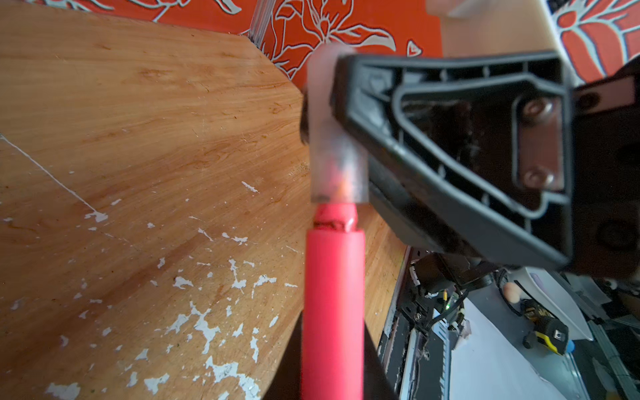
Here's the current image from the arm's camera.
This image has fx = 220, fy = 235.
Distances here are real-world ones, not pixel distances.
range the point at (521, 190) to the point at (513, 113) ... 2.5 centimeters
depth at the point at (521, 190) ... 7.0 centimeters
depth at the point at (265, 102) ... 53.4 centimeters
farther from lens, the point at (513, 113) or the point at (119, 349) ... the point at (119, 349)
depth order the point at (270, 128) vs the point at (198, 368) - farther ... the point at (270, 128)
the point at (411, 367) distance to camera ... 33.1 centimeters
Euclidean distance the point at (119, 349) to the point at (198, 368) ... 6.6 centimeters
